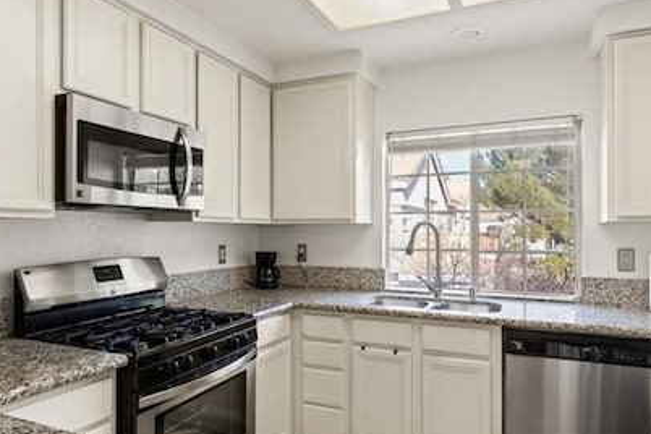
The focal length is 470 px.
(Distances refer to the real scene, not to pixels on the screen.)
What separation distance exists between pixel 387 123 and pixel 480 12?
37.8 inches

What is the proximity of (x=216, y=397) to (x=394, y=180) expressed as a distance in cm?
188

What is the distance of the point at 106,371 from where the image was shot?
1.51m

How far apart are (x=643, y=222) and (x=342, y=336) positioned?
1666 mm

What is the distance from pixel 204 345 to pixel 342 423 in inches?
42.4

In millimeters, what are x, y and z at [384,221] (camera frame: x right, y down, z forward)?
(401, 33, 3218)

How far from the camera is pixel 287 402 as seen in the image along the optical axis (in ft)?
8.62

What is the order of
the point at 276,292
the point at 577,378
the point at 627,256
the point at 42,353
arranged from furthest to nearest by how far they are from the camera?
1. the point at 276,292
2. the point at 627,256
3. the point at 577,378
4. the point at 42,353

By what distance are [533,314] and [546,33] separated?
1.55 m

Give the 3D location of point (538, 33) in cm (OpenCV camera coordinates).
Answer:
(117, -101, 266)

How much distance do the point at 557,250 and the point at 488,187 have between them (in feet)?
1.82

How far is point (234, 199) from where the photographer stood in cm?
276

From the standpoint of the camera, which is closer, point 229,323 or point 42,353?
point 42,353

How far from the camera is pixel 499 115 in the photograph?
9.63ft

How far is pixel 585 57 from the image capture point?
2735 millimetres

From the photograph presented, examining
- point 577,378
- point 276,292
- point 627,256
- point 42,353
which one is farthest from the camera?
point 276,292

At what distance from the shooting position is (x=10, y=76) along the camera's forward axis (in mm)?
1585

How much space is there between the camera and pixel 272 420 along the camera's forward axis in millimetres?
2484

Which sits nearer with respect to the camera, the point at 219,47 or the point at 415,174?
the point at 219,47

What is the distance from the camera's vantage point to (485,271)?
299 centimetres

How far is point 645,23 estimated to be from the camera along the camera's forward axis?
230 cm

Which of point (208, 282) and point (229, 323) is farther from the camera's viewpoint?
point (208, 282)

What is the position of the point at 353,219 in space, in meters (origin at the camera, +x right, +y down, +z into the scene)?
(0.18, 0.02, 2.96)
